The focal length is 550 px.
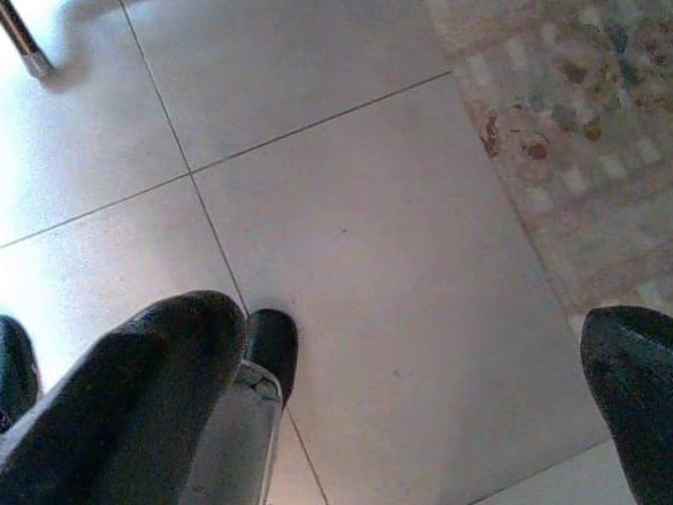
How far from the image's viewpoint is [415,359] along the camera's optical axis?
65.7 cm

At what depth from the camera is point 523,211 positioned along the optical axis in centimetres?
67.7

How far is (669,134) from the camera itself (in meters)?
0.692

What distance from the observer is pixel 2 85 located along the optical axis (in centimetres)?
64.8

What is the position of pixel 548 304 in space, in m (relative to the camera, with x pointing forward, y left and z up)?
(0.673, -0.267, -0.066)

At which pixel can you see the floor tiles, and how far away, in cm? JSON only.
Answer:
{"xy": [359, 202], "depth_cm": 66.2}

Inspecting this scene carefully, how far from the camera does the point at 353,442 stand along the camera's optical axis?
2.128ft

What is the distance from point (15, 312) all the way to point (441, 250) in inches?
19.69

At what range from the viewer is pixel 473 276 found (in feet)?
2.192

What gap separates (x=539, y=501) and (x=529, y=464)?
0.062 metres

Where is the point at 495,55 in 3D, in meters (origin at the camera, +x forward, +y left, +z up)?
(0.686, -0.201, 0.249)

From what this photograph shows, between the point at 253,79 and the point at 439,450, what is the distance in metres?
0.502

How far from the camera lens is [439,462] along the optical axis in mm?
653

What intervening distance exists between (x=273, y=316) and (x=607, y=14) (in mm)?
578

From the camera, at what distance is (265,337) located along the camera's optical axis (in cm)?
61.4
